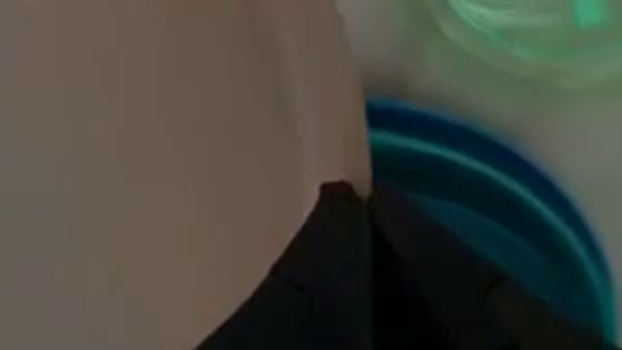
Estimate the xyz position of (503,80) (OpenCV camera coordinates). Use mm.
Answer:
(75, -37, 277)

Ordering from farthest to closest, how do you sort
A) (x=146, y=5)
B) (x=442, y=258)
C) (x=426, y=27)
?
(x=426, y=27)
(x=146, y=5)
(x=442, y=258)

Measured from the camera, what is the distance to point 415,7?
26.0 centimetres

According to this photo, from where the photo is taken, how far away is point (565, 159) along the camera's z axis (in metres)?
0.296

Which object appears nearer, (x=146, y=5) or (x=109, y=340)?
(x=146, y=5)

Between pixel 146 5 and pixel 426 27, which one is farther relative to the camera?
pixel 426 27

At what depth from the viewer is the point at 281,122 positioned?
4.26 inches

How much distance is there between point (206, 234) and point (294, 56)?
3.4cm

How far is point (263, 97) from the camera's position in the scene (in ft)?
0.353

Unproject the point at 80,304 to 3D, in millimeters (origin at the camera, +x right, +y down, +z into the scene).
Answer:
(-41, 23, 128)

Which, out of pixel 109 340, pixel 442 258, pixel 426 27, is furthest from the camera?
pixel 426 27

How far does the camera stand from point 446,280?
7.5 centimetres

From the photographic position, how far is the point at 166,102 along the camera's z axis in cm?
11.1

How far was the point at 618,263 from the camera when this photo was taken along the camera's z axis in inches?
12.73

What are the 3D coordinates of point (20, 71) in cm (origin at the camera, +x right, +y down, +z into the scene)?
(-4.7, -1.7, 11.3)

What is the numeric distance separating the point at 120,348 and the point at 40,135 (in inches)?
1.59

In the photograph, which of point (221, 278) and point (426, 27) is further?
point (426, 27)

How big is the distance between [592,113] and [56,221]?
0.231m

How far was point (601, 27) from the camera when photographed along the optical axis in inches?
10.72

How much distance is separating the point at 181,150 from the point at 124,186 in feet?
0.041

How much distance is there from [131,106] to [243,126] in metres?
0.019

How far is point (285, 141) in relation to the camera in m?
0.109
